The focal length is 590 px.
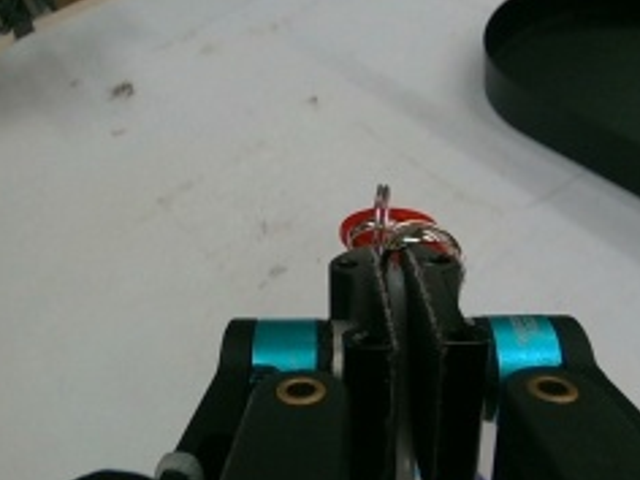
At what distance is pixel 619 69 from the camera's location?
0.35m

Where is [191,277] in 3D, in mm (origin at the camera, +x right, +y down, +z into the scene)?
(-65, 20, 300)

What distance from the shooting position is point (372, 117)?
0.36 meters

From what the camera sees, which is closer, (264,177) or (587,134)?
(587,134)

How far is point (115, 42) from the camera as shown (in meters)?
0.51

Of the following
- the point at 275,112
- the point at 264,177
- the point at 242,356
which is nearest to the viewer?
the point at 242,356

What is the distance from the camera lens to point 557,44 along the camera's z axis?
37.7 cm

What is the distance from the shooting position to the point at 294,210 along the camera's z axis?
12.61 inches

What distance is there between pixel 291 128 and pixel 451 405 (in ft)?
1.01

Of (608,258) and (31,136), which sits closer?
(608,258)

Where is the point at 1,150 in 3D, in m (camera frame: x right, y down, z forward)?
(-0.227, -0.063, 0.425)

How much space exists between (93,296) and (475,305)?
19.2 cm

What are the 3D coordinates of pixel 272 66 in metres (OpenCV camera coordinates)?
(-0.034, -0.123, 0.429)

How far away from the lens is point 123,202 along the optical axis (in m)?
0.35

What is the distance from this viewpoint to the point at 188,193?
34.8 cm

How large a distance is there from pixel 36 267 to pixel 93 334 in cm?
7.2

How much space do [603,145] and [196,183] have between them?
0.723 ft

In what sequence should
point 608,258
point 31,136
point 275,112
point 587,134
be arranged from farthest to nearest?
point 31,136, point 275,112, point 587,134, point 608,258

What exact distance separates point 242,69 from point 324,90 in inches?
2.96

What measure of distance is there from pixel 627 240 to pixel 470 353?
0.729 ft

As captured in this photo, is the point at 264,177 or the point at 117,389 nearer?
the point at 117,389

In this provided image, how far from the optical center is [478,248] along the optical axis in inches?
10.94

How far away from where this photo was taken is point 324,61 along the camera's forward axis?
1.373ft
